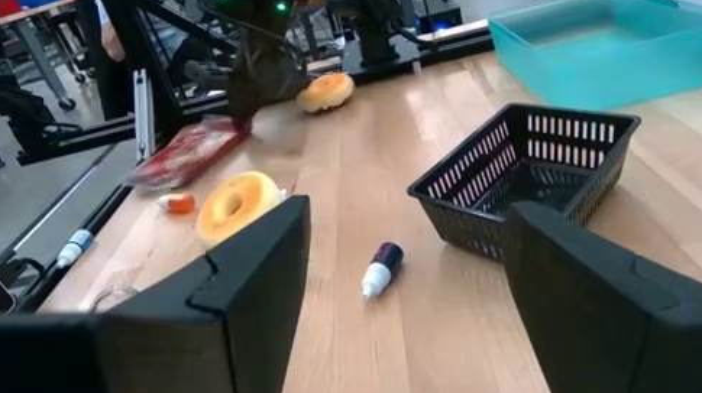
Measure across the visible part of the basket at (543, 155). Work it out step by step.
True span ≈ 16.0 cm
Opposite edges: (450, 243), (604, 114)
Apparent span = sqrt((604 - 450)^2 + (243 - 114)^2) = 201 px
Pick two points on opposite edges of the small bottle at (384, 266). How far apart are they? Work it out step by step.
True span ≈ 4.4 cm
Opposite edges: (368, 299), (395, 245)
Apparent span = sqrt((395 - 368)^2 + (299 - 245)^2) = 60 px
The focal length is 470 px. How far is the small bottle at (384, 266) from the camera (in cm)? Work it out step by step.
Distance from the camera = focal length * true span / apparent span = 470 * 4.4 / 60 = 34.5 cm
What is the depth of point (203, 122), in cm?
74.2
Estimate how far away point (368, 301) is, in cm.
32.8
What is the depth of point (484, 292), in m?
0.309
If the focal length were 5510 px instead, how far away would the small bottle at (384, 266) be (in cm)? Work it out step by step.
Distance from the camera = focal length * true span / apparent span = 5510 * 4.4 / 60 = 404.1 cm
